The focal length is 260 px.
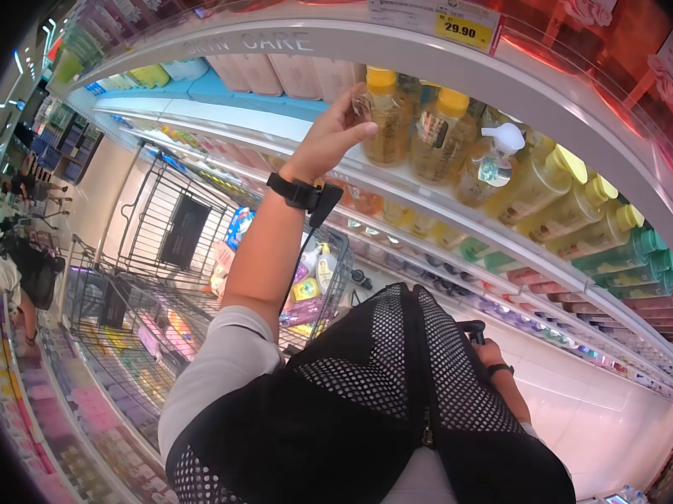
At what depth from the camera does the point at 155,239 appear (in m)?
0.760

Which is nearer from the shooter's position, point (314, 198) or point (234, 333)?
point (234, 333)

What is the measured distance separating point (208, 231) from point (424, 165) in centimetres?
89.6

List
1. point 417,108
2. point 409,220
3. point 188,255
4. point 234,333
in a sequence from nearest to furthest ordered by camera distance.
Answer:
point 234,333 < point 417,108 < point 409,220 < point 188,255

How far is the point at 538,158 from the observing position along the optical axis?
216mm

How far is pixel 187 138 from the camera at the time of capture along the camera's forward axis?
0.788 m

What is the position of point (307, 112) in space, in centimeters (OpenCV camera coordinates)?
(-5.9, -26.5, 43.9)

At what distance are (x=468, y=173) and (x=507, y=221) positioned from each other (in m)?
0.103

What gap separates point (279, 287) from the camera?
361mm

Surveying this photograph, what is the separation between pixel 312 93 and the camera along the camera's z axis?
0.403m

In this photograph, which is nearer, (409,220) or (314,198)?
(314,198)

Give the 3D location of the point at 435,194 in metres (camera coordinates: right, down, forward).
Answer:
(0.157, -0.093, 0.384)

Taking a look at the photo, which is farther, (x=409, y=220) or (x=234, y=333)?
(x=409, y=220)

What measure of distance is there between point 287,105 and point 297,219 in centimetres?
25.9

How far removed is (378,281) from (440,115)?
1.119m

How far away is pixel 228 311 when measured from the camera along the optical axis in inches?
11.58

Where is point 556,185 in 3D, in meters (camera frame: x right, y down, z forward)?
(0.258, -0.080, 0.215)

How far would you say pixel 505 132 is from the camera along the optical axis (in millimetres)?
216

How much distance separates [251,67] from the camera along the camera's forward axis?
0.359 m

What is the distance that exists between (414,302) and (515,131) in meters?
0.290

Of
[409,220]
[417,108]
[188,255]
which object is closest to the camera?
[417,108]

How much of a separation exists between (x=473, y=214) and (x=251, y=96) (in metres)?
0.498

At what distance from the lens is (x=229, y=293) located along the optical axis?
34.1 centimetres
